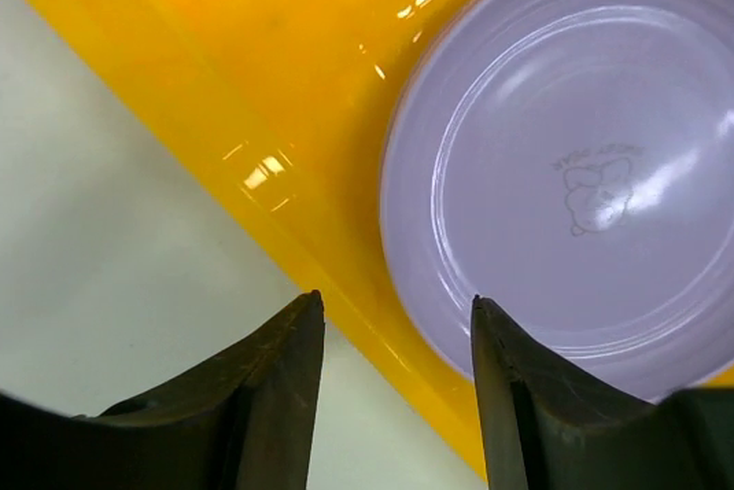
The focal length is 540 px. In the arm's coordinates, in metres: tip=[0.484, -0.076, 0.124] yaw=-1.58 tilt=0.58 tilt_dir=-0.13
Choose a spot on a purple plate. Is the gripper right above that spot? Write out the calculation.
Purple plate: pixel (626, 173)
Going straight down, the gripper lands at: (393, 234)
Error right in the image ≈ 0.106 m
Error up in the image ≈ 0.020 m
Image right, in the arm's axes = (cos(yaw), sin(yaw)) = (cos(-1.58), sin(-1.58)) = (-0.009, -1.000)
Image up, in the arm's axes = (-sin(yaw), cos(yaw)) = (1.000, -0.009)
Move = error right × image right + error up × image up = 0.106 × (-0.009, -1.000) + 0.020 × (1.000, -0.009) = (0.019, -0.106) m
New position = tip + move = (0.484, -0.076) + (0.019, -0.106) = (0.503, -0.182) m
Distance to move = √(0.019² + (-0.106)²) = 0.108 m
Lined up (within 0.02 m)? 0.108 ≥ 0.02, so no
